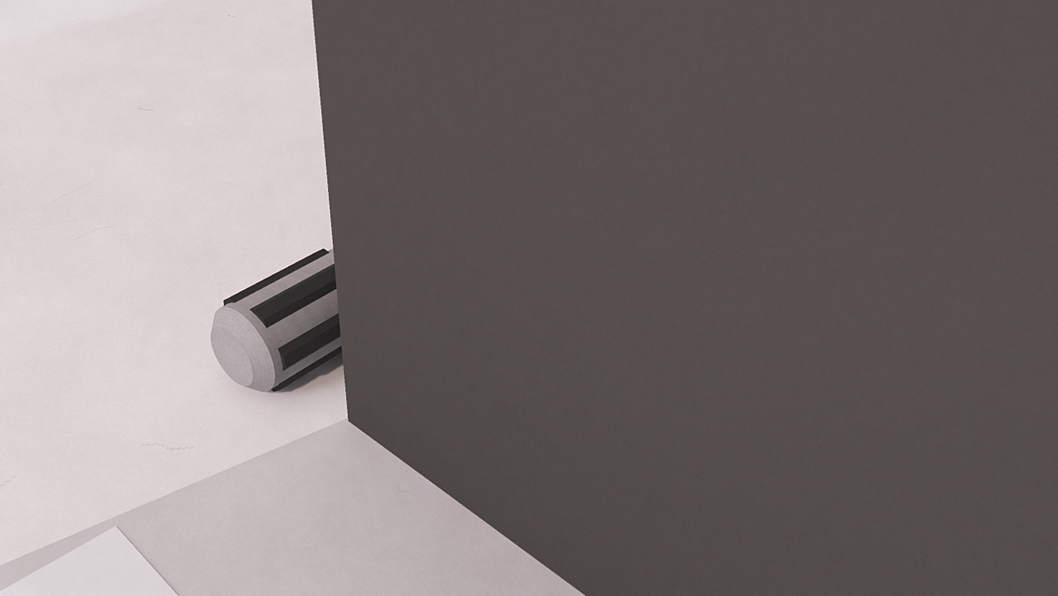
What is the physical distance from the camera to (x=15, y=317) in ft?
0.764

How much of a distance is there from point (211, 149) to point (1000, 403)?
24.7cm

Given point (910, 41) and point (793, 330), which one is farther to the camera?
point (793, 330)

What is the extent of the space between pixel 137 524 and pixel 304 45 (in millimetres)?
225

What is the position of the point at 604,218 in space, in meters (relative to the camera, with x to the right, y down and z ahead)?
(0.010, -0.010, 0.132)

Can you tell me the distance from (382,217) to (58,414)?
0.090 metres

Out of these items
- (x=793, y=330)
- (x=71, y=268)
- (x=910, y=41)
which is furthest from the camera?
(x=71, y=268)

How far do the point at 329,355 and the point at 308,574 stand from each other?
0.057 meters

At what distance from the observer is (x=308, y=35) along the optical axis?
1.227 feet

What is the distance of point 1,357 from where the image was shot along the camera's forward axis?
22.1 centimetres

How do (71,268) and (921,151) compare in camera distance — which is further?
(71,268)

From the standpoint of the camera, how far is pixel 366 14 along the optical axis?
148mm

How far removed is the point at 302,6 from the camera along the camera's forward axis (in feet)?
1.303

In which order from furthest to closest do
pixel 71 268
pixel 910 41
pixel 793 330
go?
1. pixel 71 268
2. pixel 793 330
3. pixel 910 41

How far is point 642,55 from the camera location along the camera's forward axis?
11.7cm

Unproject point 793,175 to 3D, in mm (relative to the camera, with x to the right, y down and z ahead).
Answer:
(28, -13, 110)

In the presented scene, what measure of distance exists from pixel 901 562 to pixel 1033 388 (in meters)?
0.031

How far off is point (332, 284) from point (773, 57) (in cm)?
12.9

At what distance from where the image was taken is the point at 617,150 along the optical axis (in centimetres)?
12.6

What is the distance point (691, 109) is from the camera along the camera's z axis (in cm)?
11.6

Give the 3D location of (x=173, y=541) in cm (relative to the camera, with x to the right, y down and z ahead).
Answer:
(-6.2, 4.2, 17.9)

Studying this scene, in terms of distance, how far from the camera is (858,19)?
9.8cm
